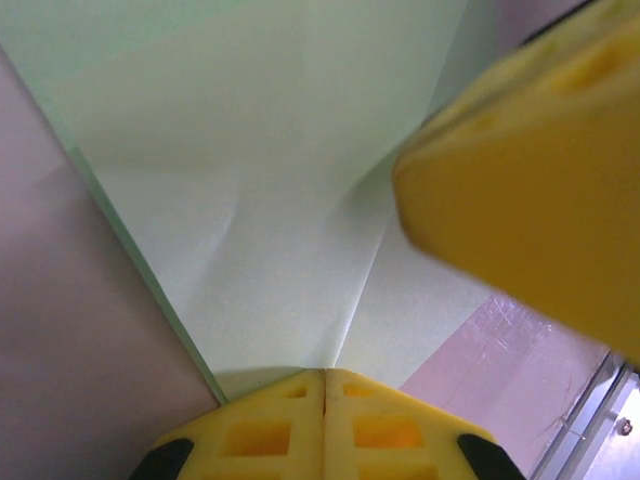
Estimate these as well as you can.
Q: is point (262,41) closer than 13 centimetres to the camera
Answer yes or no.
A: yes
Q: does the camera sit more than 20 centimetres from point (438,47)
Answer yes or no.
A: no
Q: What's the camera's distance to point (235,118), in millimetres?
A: about 70 millimetres
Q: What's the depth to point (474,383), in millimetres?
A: about 139 millimetres
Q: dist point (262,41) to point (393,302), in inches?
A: about 2.6 inches
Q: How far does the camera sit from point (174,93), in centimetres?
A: about 6.3 centimetres
